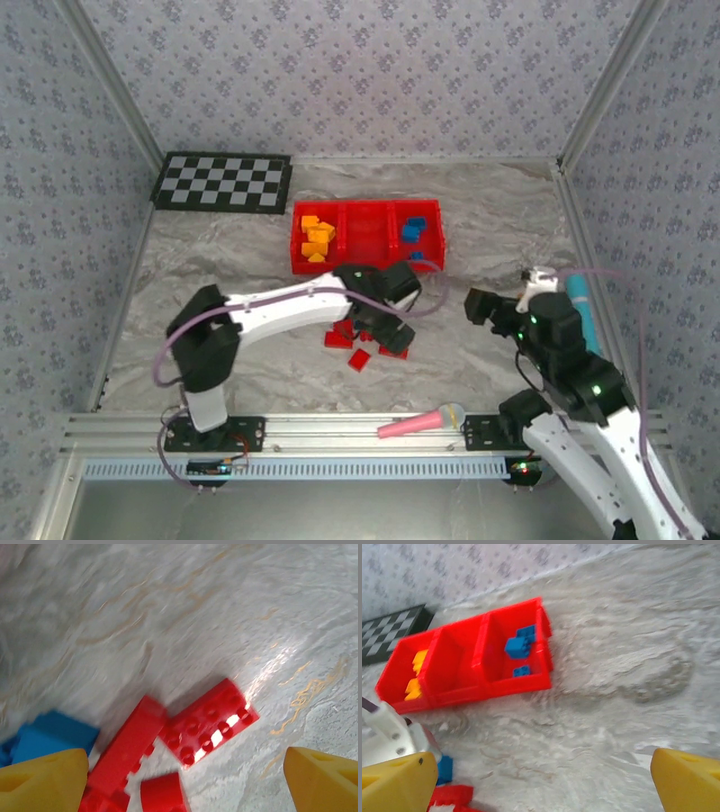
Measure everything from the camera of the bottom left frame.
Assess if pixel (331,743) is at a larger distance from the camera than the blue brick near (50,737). Yes.
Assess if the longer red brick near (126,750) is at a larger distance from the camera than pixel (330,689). No.
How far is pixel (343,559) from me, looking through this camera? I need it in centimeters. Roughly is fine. 15 centimeters.
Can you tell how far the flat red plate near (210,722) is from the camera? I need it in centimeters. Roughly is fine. 15 centimeters.
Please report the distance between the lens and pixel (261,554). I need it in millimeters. 144 millimeters.
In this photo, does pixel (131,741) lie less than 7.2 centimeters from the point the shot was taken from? No.
